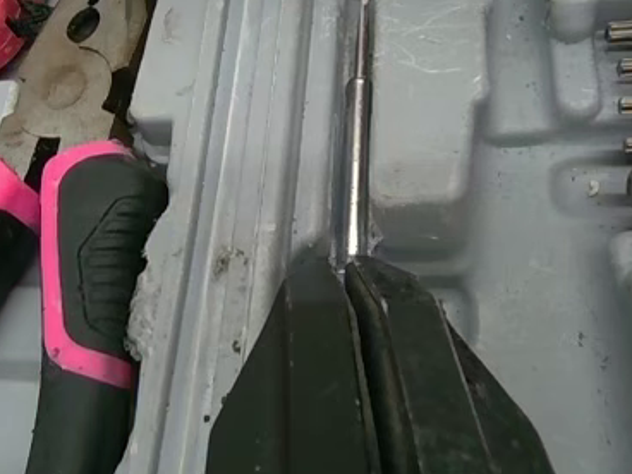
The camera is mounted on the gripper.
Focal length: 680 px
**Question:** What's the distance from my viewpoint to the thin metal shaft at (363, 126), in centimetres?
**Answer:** 11.9 centimetres

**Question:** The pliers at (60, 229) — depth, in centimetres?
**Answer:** 11.1 centimetres

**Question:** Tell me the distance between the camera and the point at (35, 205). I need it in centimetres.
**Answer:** 12.4 centimetres

